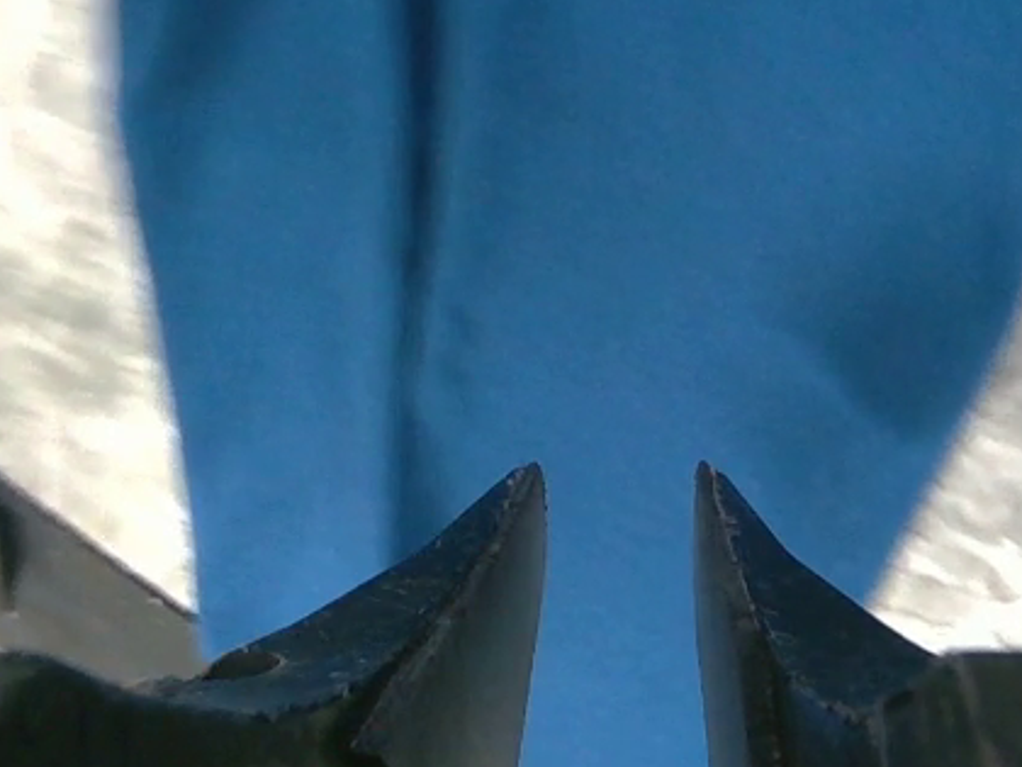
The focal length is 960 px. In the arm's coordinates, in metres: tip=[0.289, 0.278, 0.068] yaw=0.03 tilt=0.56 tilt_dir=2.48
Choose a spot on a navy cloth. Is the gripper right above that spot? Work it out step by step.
Navy cloth: pixel (638, 186)
Where the gripper would land: (738, 351)
Error right in the picture ≈ -0.021 m
Error up in the picture ≈ 0.032 m
Picture right, in the arm's axes = (cos(yaw), sin(yaw)) = (cos(0.03), sin(0.03)) = (1.000, 0.030)
Picture up, in the arm's axes = (-sin(yaw), cos(yaw)) = (-0.030, 1.000)
Move = error right × picture right + error up × picture up = -0.021 × (1.000, 0.030) + 0.032 × (-0.030, 1.000) = (-0.022, 0.031) m
Target = tip + move = (0.289, 0.278) + (-0.022, 0.031) = (0.267, 0.309) m
Length of the move = √((-0.022)² + 0.031²) = 0.038 m
Lined up (within 0.02 m)? 0.038 ≥ 0.02, so no
